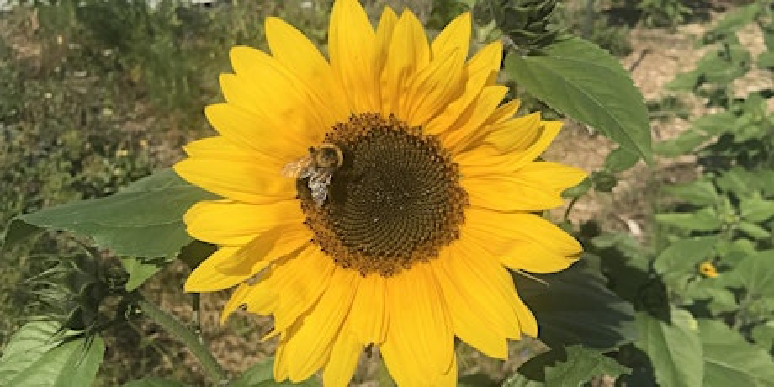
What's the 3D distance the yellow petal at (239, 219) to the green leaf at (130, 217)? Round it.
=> 5 centimeters.
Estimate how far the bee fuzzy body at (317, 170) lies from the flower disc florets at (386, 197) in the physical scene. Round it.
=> 4 centimeters.
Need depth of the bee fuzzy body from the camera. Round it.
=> 48 centimeters.
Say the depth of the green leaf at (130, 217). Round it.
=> 51 centimeters.
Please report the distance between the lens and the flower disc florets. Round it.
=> 52 centimeters.
